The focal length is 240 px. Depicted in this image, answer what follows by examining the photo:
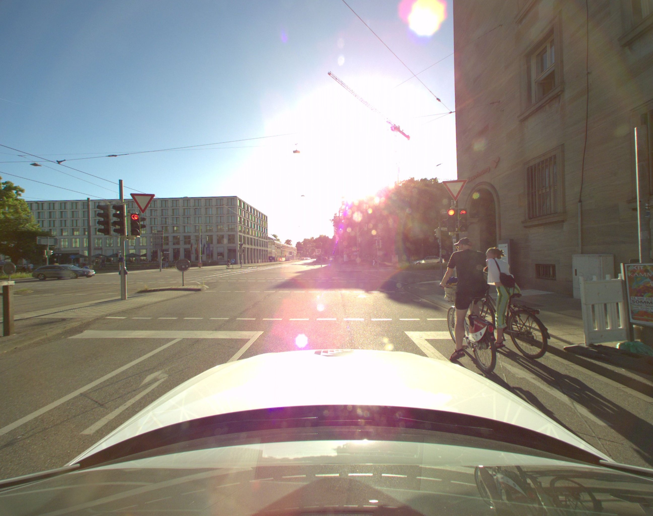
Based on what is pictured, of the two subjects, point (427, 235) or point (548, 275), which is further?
point (427, 235)

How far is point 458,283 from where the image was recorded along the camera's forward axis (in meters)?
3.67

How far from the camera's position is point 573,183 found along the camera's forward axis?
297 inches

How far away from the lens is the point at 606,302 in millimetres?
3707

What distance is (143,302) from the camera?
342 inches

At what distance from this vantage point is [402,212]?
4661cm

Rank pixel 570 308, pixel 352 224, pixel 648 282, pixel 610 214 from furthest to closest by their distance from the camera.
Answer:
pixel 352 224 → pixel 610 214 → pixel 570 308 → pixel 648 282

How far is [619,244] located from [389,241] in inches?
1512

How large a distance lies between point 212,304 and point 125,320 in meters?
2.42

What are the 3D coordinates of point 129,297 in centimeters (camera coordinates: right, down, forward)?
(-792, 159, 958)

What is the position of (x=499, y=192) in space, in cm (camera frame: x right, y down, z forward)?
(750, -281, 1087)

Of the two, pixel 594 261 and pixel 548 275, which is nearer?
pixel 594 261

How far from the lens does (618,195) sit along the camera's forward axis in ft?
20.8

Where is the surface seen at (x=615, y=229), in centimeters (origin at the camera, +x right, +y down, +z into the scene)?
(747, -69, 643)

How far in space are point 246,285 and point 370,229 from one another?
3227 cm

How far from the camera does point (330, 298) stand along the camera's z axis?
9.42 meters

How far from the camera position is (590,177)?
7.06 m

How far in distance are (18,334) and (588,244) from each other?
14.0 m

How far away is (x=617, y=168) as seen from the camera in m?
6.38

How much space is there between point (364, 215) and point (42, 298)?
4273 cm

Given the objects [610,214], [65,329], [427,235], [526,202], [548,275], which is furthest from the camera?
[427,235]

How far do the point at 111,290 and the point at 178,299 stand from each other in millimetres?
7019

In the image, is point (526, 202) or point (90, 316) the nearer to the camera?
point (90, 316)
